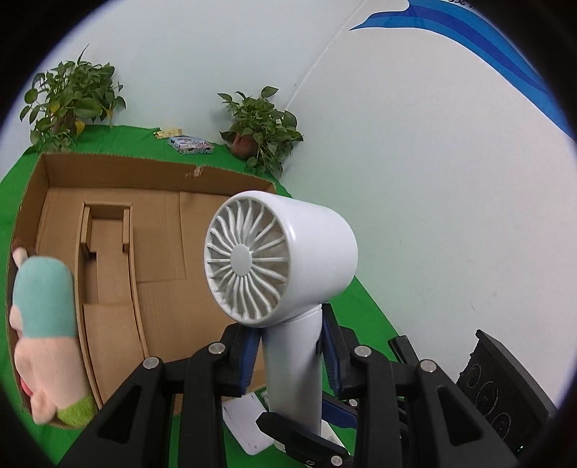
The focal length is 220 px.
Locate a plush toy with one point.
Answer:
[47, 324]

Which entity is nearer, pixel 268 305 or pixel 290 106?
pixel 268 305

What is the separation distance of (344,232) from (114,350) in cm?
26.2

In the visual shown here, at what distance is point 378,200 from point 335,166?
9.55 inches

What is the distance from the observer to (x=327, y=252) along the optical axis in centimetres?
8.8

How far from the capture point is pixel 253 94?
0.931 metres

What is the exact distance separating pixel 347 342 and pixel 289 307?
0.030 meters

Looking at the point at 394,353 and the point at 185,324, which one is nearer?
the point at 185,324

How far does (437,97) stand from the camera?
0.475m

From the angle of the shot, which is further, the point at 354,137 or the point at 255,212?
the point at 354,137

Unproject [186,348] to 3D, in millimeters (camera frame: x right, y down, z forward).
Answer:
(-148, 142, 267)

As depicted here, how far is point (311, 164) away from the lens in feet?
3.018

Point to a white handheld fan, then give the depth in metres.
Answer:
(281, 259), 0.075 metres

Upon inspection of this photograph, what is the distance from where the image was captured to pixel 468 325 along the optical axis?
444mm

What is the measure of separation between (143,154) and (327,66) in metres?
0.954

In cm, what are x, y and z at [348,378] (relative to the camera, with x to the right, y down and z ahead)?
(2.0, 4.5, 6.5)

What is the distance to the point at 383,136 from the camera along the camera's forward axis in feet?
2.154

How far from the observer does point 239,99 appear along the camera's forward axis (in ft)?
3.025

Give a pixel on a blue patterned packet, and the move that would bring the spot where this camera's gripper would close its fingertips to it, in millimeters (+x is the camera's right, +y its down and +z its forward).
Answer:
[191, 144], offset (-422, -482, 673)

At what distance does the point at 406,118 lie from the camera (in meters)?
0.579

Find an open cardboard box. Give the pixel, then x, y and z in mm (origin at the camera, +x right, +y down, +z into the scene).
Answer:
(144, 259), at (-219, 16, 281)
